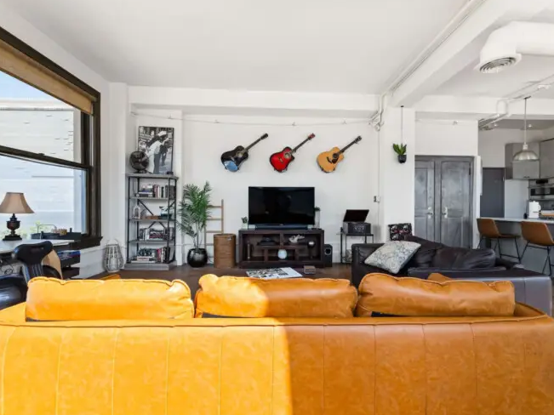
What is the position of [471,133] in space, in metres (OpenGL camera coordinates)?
(3.64, 1.37, -5.79)

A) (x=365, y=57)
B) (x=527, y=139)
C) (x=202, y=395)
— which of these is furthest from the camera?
(x=527, y=139)

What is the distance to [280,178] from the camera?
18.7 ft

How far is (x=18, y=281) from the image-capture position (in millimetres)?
2338

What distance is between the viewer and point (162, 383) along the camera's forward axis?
105 centimetres

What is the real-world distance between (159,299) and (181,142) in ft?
15.3

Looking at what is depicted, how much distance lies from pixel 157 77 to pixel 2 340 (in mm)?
4420

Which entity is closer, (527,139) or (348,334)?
(348,334)

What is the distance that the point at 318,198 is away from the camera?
5741mm

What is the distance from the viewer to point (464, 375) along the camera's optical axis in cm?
107

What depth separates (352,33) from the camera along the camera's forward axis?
11.0 feet

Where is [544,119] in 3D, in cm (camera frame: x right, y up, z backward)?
(492, 162, -568)

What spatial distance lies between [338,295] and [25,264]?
2172mm

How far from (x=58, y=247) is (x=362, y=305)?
365 centimetres

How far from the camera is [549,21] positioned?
3014 mm

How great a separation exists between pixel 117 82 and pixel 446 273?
5.18 metres

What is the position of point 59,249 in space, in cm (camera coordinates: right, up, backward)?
(-246, -48, -362)

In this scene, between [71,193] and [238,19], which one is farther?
[71,193]

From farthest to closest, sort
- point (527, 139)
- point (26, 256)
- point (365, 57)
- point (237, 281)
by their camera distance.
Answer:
point (527, 139) > point (365, 57) > point (26, 256) > point (237, 281)

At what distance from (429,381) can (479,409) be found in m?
0.20

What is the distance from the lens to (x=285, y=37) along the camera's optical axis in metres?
3.47

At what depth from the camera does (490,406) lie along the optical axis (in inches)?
42.2

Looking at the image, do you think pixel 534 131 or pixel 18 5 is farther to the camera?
pixel 534 131
